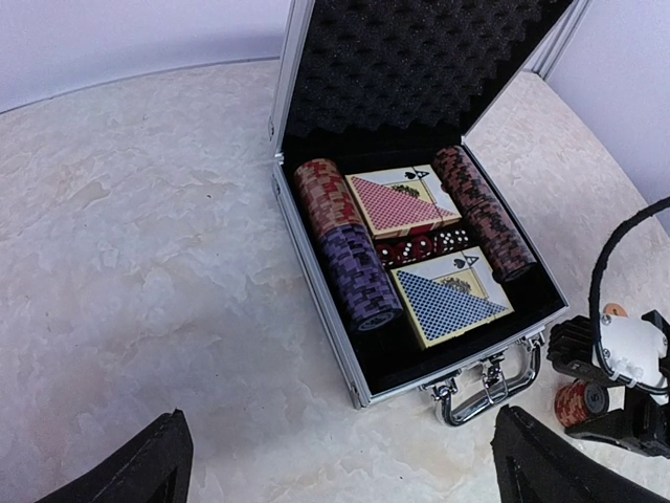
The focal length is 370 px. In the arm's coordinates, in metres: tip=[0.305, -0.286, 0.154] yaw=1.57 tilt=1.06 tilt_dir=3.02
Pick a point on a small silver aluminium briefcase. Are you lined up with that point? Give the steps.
Small silver aluminium briefcase: pixel (387, 81)
Spot straight below the gripper: (294, 455)
Offset right in the image ≈ 0.053 m
Offset up in the image ≈ 0.252 m
Image right, in the arm's axes = (cos(yaw), sin(yaw)) = (cos(1.57), sin(1.57)) = (0.001, 1.000)
Image up, in the arm's axes = (-sin(yaw), cos(yaw)) = (-1.000, 0.001)
Move = offset right × image right + offset up × image up = 0.053 × (0.001, 1.000) + 0.252 × (-1.000, 0.001) = (-0.252, 0.053) m
New position = tip + move = (0.305, -0.286) + (-0.252, 0.053) = (0.053, -0.233) m
Distance to move = √((-0.252)² + 0.053²) = 0.258 m
Lined up (within 0.02 m)? 0.258 ≥ 0.02, so no
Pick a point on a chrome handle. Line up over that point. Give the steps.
Chrome handle: pixel (498, 388)
Spot straight below the gripper: (294, 455)
Offset right in the image ≈ 0.155 m
Offset up in the image ≈ 0.041 m
Image right, in the arm's axes = (cos(yaw), sin(yaw)) = (cos(1.57), sin(1.57)) = (0.001, 1.000)
Image up, in the arm's axes = (-sin(yaw), cos(yaw)) = (-1.000, 0.001)
Move = offset right × image right + offset up × image up = 0.155 × (0.001, 1.000) + 0.041 × (-1.000, 0.001) = (-0.041, 0.155) m
New position = tip + move = (0.305, -0.286) + (-0.041, 0.155) = (0.264, -0.131) m
Distance to move = √((-0.041)² + 0.155²) = 0.160 m
Already lined up (within 0.02 m)? 0.160 ≥ 0.02, so no
